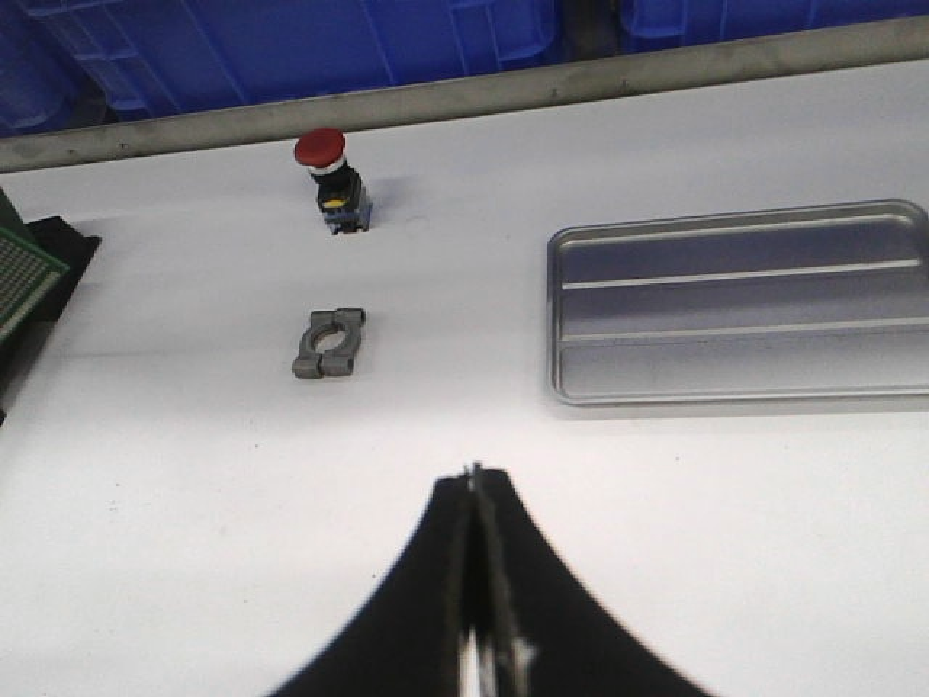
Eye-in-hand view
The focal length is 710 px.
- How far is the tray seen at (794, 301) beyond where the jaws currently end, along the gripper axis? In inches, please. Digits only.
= 12
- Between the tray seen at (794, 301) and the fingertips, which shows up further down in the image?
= the fingertips
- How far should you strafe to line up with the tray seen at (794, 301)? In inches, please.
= right by 8
